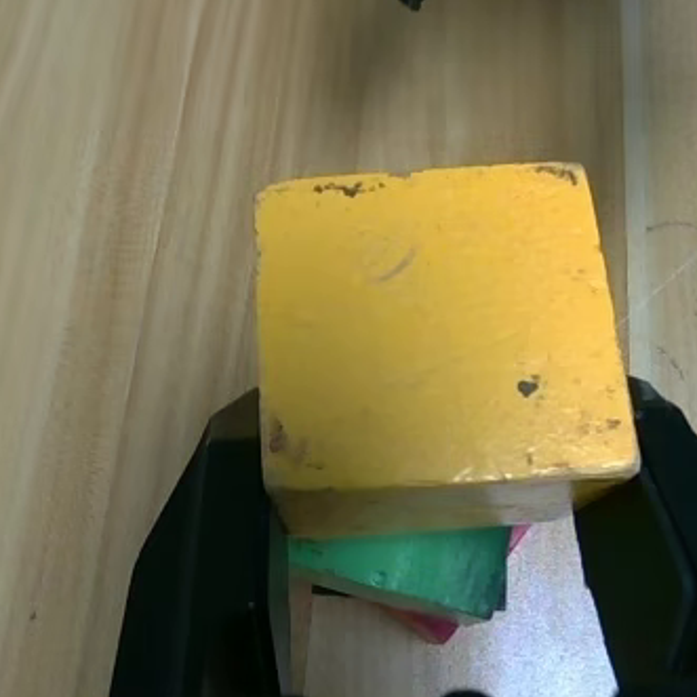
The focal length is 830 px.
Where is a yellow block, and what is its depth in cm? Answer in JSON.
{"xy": [445, 375], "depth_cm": 9.5}
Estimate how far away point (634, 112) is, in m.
0.251
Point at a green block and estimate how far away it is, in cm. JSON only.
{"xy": [449, 575], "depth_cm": 13.0}
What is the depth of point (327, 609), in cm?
20.9
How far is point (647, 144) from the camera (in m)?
0.248
